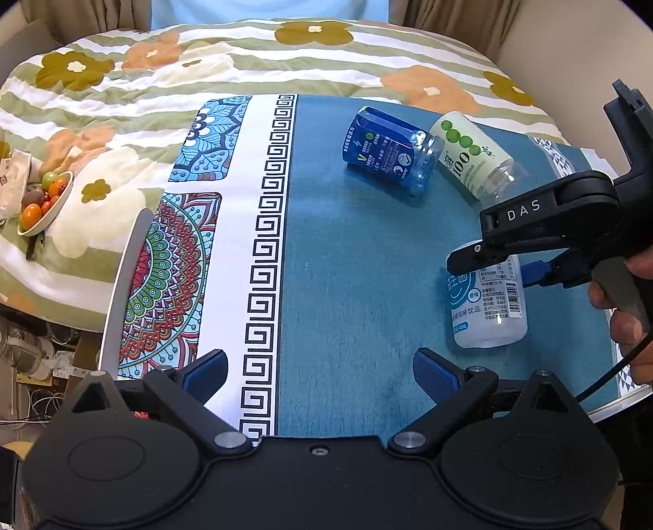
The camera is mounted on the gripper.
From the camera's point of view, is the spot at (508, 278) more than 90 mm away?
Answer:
Yes
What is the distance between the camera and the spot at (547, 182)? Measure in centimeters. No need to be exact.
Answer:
Maybe 33 cm.
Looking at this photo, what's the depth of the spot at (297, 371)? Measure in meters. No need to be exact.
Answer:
Maybe 0.22 m.
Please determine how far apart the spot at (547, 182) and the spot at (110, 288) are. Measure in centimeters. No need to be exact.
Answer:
The distance is about 78 cm.
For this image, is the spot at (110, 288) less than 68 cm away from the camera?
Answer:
Yes
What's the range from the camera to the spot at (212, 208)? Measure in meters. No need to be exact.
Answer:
Around 0.28 m.
